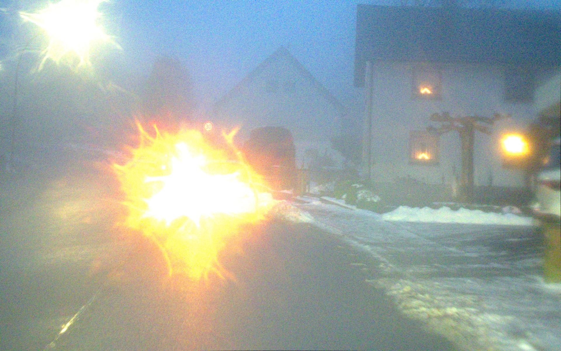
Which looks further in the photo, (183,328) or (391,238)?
(391,238)

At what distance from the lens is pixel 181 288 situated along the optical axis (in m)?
11.6

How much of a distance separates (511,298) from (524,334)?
8.90 feet

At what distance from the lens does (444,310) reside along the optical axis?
9941mm

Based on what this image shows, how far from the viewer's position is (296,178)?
131 ft

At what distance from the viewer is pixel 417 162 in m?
41.9

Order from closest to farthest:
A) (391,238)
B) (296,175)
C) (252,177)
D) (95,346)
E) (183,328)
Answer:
(95,346)
(183,328)
(391,238)
(252,177)
(296,175)

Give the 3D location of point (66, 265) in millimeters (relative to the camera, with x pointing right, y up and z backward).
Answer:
(-2954, -1288, -13927)

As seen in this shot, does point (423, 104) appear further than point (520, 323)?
Yes

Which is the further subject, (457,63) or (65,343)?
(457,63)

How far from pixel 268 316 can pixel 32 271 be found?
16.2ft

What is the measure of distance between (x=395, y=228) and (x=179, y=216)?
449 cm

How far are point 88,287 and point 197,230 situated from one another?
9.19 meters

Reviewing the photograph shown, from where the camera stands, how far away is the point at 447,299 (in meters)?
10.7

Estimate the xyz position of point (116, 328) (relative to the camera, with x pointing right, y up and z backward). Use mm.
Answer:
(-1452, -1391, -8941)

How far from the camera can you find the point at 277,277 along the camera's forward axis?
503 inches

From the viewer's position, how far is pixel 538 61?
41.6 m

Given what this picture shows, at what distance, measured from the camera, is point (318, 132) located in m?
73.4

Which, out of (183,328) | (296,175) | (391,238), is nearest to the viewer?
(183,328)

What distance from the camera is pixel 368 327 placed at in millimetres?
9256

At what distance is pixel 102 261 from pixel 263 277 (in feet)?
9.60

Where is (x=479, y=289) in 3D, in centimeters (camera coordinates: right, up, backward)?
(236, -137, -1174)

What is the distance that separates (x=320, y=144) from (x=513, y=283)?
5542cm
